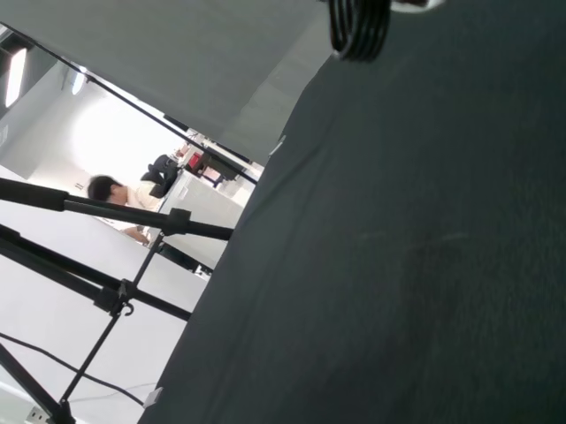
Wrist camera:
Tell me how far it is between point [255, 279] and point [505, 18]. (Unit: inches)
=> 12.3 inches.
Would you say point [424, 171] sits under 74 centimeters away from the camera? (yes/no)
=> Yes.
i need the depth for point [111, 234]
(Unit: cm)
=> 231.5 centimeters.
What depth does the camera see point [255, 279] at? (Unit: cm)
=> 52.7 centimeters.
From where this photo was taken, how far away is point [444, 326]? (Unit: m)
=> 0.223 meters.
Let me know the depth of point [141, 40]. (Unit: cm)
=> 183.2 centimeters.
